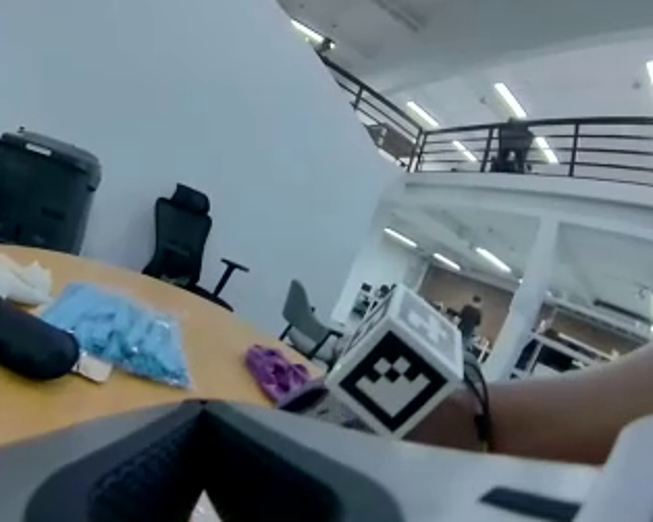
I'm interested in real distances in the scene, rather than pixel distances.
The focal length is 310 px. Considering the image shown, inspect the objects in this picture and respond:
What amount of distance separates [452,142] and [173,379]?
517.8 cm

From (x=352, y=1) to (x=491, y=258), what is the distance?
457.4cm

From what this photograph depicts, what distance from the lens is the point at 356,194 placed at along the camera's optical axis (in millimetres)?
3212

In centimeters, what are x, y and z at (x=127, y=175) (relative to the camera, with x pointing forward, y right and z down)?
(182.8, -134.7, -61.2)

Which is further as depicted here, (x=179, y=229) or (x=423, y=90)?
(x=423, y=90)

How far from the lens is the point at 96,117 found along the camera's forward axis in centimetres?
159.9

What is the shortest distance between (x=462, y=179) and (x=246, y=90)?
3225mm

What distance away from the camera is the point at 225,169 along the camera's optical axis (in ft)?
7.518

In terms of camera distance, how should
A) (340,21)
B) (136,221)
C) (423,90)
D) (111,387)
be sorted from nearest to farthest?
(111,387) < (136,221) < (340,21) < (423,90)

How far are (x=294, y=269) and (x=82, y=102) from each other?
88.03 inches

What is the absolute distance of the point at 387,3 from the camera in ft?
12.346

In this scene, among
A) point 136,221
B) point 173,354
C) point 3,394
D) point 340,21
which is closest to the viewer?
point 3,394

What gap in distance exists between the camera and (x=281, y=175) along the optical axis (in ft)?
8.614

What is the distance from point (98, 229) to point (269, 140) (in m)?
1.543

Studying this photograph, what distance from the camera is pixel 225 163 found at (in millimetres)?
2280

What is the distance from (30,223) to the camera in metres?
1.053

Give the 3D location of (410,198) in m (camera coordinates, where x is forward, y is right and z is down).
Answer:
(5.004, 1.311, -0.934)

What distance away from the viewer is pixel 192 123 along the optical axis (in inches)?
80.52

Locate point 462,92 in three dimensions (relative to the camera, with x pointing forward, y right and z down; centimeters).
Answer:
(452.2, 216.3, -241.0)

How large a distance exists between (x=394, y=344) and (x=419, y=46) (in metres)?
5.270

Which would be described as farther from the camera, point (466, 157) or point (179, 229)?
point (466, 157)

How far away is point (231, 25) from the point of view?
205.8 centimetres

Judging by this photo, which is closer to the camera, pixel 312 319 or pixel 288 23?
pixel 312 319
